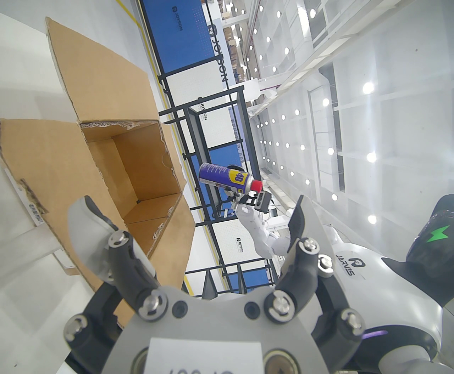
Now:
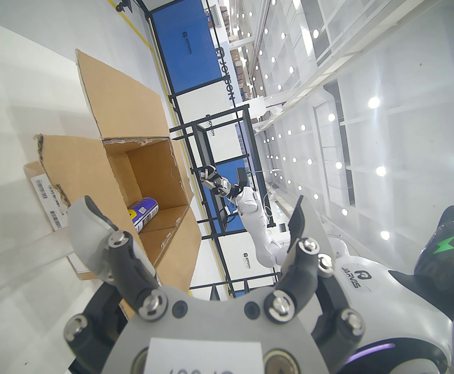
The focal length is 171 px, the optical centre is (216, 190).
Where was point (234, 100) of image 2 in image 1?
[228, 82]
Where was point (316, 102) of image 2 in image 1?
[311, 85]
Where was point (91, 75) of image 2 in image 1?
[64, 48]
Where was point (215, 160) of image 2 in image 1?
[208, 146]
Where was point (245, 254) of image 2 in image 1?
[238, 239]
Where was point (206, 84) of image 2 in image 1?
[198, 64]
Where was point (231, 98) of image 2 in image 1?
[224, 80]
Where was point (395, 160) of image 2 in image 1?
[386, 147]
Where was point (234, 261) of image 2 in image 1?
[228, 246]
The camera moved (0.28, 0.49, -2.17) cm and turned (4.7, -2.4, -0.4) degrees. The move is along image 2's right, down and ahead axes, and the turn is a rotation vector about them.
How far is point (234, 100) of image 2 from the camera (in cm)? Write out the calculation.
In image 1: (228, 82)
Lens distortion: small
With the camera's turn undone = (228, 82) rotated by (-4.7, 2.4, 0.4) degrees = (235, 100)
Shift in x = 235 − 234 = 1 px, too small to triangulate
Estimated depth ≈ 308.3 cm
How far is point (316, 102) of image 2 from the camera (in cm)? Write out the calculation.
In image 1: (311, 85)
Lens distortion: small
With the camera's turn undone = (311, 85) rotated by (-4.7, 2.4, 0.4) degrees = (317, 102)
Shift in x = 317 − 316 = 1 px, too small to triangulate
Estimated depth ≈ 464.6 cm
